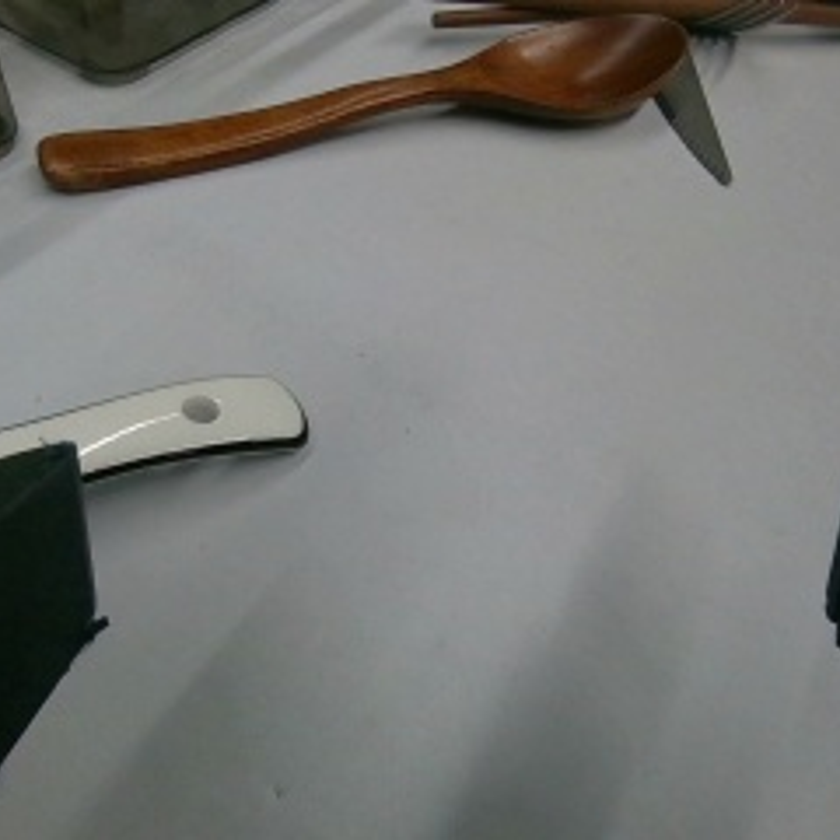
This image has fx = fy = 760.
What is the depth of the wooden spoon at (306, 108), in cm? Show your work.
Real span ≈ 17.5 cm
Opposite edges: (40, 146), (685, 56)
Span in the image = √((685 - 40)² + (146 - 56)²) = 651 px
Distance = focal length × real span / span in the image = 760 × 17.5 / 651 = 20.4 cm
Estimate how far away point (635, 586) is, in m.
0.14
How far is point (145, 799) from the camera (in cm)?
10.6
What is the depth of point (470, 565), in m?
0.13
